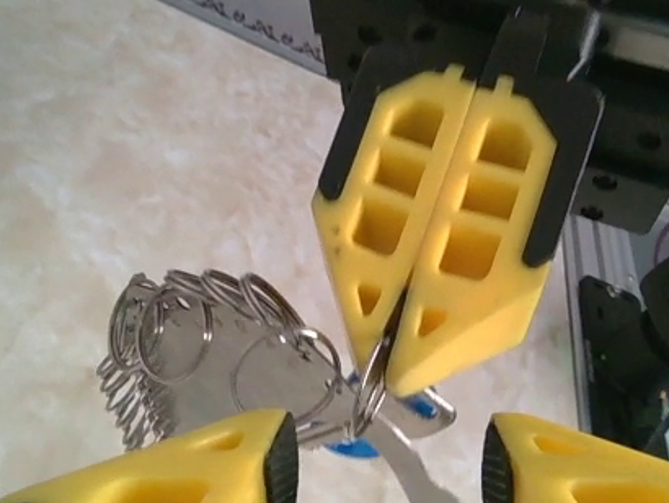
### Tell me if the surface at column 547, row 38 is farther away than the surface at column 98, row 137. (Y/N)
N.

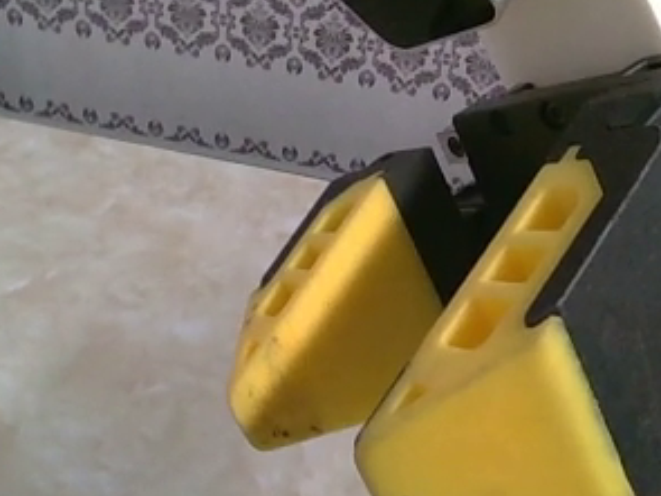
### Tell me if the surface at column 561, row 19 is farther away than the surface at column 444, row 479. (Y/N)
Y.

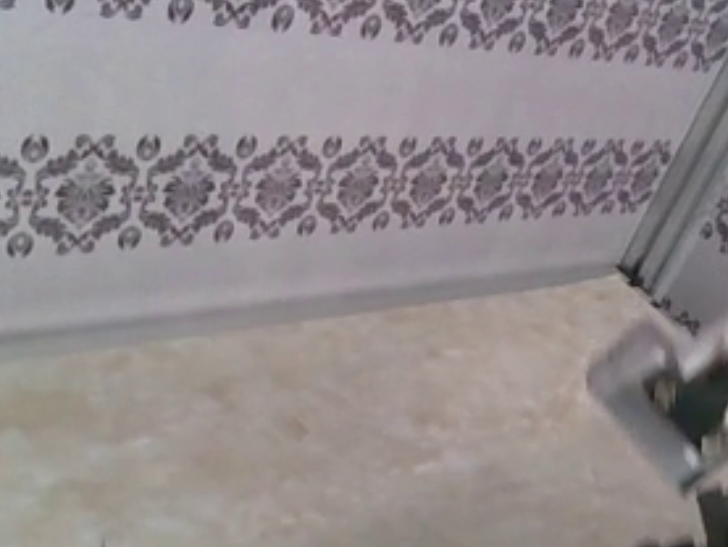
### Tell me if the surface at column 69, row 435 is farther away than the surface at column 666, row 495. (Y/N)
N.

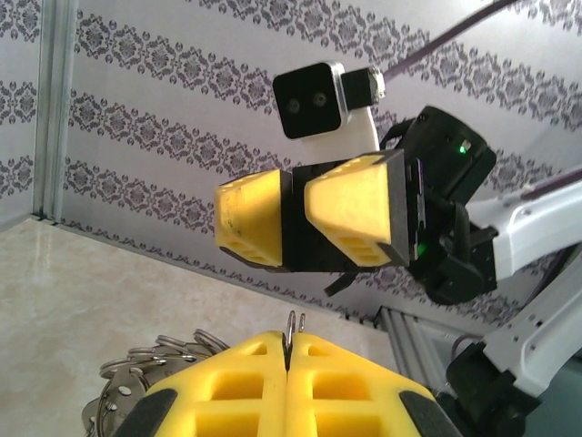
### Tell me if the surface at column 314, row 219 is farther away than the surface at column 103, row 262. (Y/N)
N.

